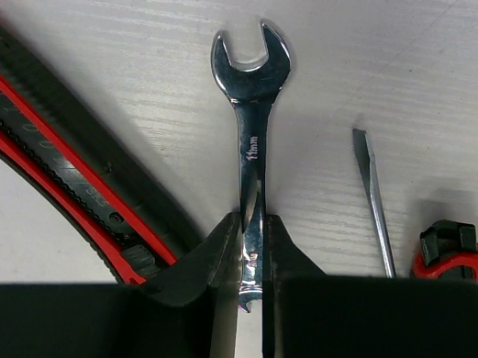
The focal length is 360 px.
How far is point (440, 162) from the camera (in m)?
0.128
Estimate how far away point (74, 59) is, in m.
0.112
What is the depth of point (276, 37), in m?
0.105
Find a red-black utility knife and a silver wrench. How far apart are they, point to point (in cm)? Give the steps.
Red-black utility knife: at (30, 120), depth ≈ 10.8 cm
Silver wrench: at (252, 87), depth ≈ 11.3 cm
Difference in the image plane ≈ 6.9 cm
Depth difference = 11.3 - 10.8 = 0.5 cm
Straight-line distance = √(difference in the image plane² + depth difference²) = √(6.9² + 0.5²) = 6.9 cm
